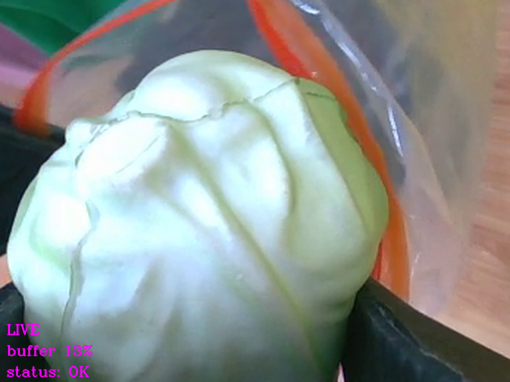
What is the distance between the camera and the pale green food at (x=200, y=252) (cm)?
10.1
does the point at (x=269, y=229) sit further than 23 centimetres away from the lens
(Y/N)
N.
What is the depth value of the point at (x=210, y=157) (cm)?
10.6
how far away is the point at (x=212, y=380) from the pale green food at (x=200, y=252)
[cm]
2.5
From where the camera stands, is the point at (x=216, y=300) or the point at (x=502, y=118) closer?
point at (x=216, y=300)
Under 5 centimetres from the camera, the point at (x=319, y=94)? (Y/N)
N.
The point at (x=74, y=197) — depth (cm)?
10.6
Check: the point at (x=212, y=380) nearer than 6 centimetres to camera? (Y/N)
N.
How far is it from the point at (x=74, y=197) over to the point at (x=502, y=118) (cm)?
33.9
